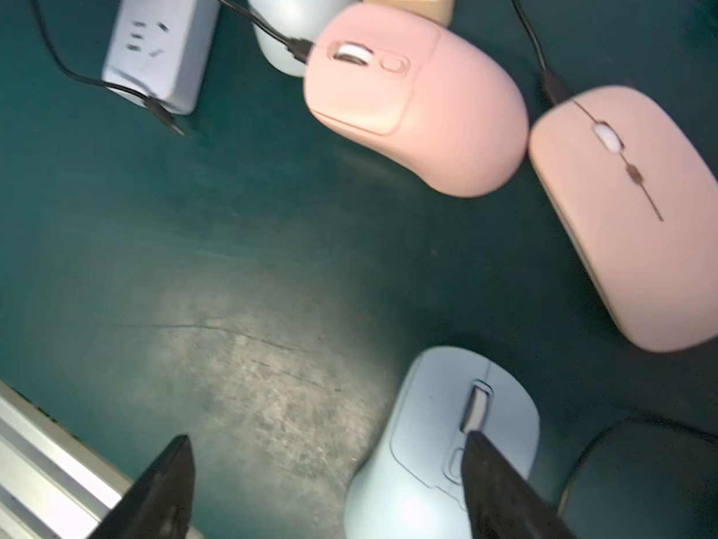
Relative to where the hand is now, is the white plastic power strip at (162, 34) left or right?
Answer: left
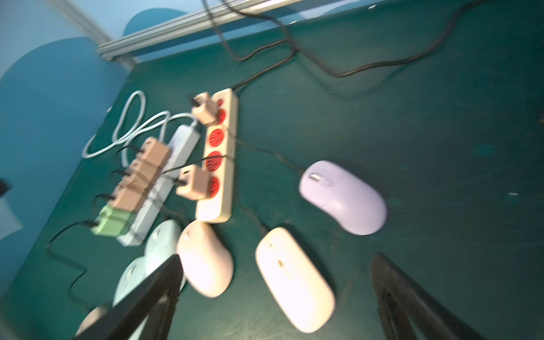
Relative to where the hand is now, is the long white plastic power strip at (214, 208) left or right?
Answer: left
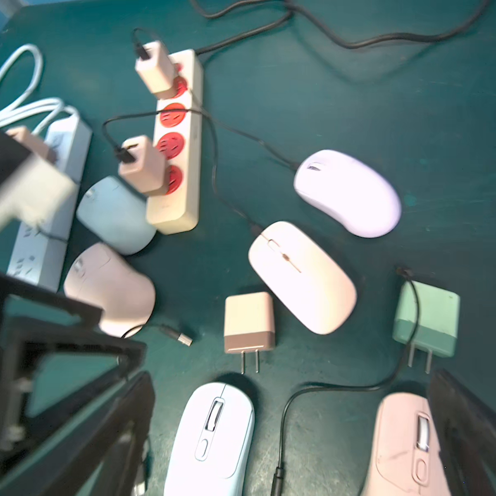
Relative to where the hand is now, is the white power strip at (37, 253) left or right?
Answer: left
